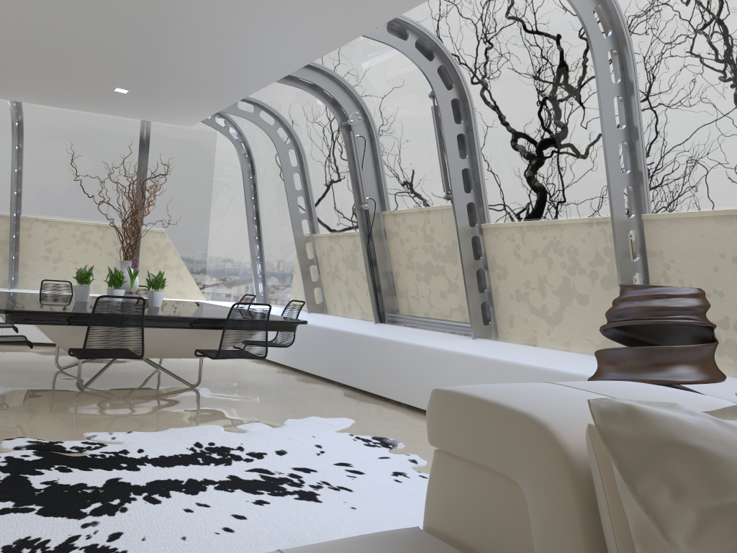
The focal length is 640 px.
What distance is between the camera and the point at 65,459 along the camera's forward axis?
3.60m

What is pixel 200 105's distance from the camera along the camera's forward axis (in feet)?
22.2

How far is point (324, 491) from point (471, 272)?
274 cm

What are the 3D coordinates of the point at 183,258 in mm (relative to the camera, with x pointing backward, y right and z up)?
(-9445, -2732, 261)

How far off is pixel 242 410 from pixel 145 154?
4934 mm

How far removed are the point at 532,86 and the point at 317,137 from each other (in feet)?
10.9

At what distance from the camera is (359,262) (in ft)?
24.2

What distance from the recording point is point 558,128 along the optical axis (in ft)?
15.7

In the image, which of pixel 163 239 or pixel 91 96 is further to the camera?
pixel 163 239

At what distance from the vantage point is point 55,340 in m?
5.15

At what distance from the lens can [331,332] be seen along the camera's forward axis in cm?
716

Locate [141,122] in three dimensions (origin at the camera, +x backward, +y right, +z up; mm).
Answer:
(-8526, -3033, 2062)

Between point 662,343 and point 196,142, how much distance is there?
23.2 feet

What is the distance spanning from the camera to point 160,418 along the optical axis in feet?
15.8

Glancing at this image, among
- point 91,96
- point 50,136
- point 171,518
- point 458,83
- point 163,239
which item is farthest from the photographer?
point 163,239

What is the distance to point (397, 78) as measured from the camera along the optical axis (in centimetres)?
595

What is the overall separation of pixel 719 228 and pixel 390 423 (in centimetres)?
284

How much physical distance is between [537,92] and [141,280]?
6.53 meters

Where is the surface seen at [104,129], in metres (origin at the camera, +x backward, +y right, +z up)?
(-8.55, -3.54, 1.97)

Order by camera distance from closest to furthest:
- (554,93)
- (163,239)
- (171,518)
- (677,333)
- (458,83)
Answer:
1. (171,518)
2. (677,333)
3. (554,93)
4. (458,83)
5. (163,239)

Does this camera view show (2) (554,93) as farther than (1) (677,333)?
Yes

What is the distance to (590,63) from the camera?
4424 millimetres

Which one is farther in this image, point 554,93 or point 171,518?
point 554,93
